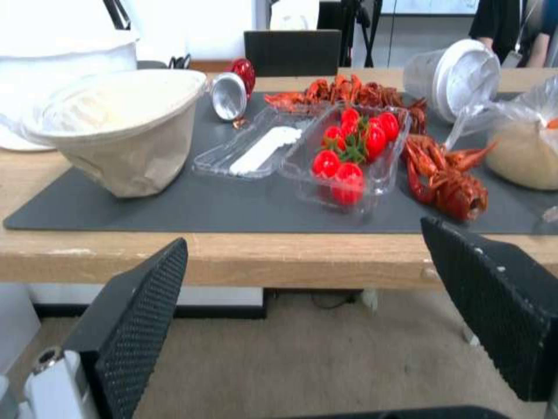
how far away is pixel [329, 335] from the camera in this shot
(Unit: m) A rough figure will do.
Estimated at 1.12 meters.
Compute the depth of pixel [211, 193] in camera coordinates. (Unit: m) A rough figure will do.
0.29 meters.
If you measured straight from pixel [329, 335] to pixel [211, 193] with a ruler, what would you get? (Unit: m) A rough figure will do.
roughly 0.95 meters
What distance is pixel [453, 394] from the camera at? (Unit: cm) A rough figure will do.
Estimated at 95 centimeters.
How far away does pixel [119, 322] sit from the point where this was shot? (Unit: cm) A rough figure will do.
7 centimeters or so.
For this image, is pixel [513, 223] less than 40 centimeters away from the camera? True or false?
true
